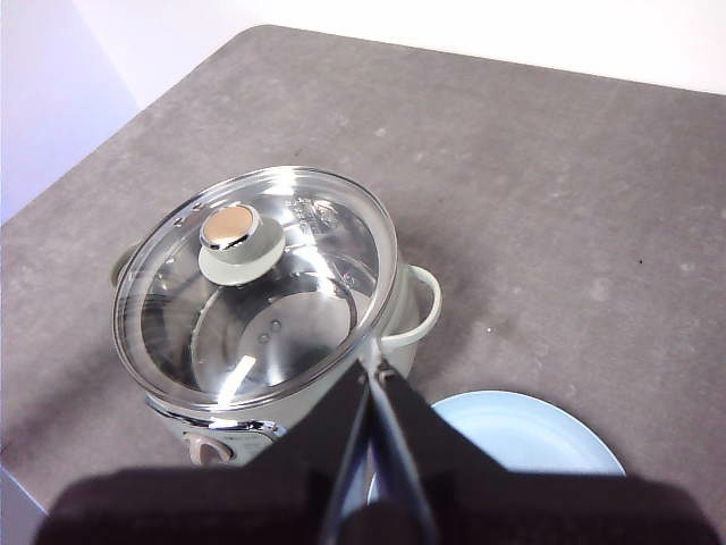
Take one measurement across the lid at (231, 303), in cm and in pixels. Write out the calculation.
True size ≈ 20.9 cm
Opposite edges: (134, 377), (374, 196)
Size in pixels = √((374 - 134)² + (377 - 196)²) = 301 px
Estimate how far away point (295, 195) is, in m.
0.426
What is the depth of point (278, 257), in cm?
34.2
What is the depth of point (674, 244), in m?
0.490
